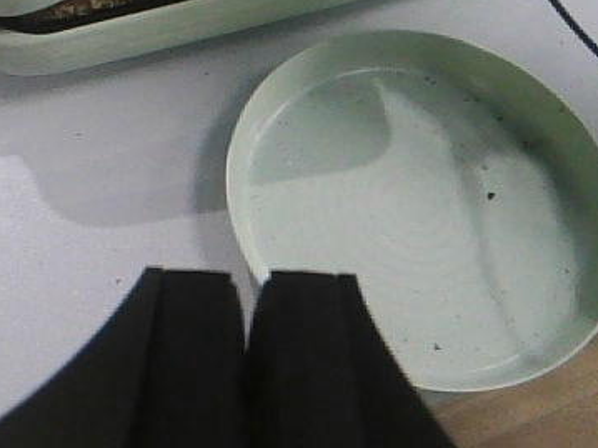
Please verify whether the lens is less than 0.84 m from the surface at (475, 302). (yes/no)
yes
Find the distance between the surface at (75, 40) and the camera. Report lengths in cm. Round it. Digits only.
34
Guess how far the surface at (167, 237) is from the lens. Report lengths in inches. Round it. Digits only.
14
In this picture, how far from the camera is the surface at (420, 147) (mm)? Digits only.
401
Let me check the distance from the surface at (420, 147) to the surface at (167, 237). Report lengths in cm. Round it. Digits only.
13
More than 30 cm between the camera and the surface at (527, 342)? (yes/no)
yes
